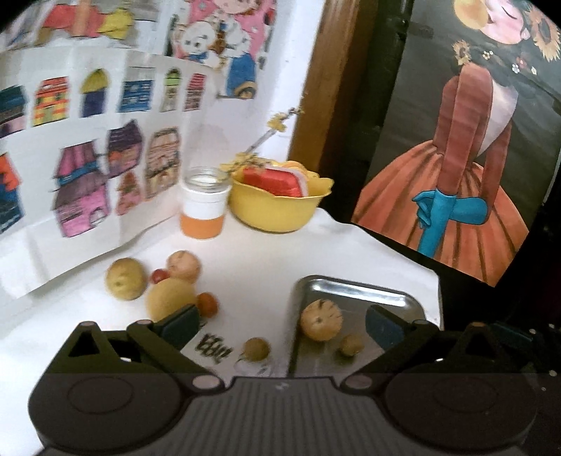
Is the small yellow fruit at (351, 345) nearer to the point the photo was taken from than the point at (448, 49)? yes
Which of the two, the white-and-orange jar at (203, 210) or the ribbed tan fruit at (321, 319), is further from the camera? the white-and-orange jar
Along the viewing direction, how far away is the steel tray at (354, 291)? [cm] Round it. 39cm
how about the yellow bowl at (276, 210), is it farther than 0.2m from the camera yes
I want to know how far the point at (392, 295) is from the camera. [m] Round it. 0.38m
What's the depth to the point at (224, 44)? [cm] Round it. 33cm
